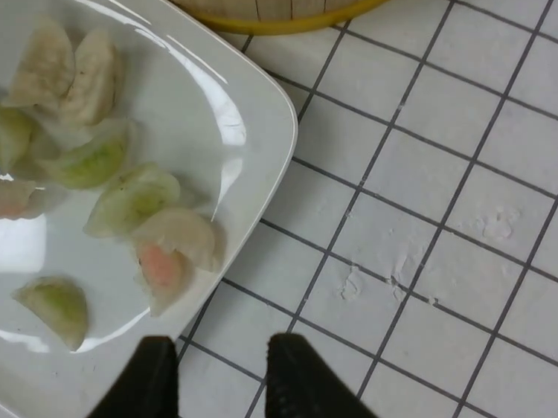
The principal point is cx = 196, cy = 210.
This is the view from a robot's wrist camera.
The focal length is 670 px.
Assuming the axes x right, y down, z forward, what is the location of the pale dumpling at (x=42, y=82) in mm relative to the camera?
(-90, -75, 394)
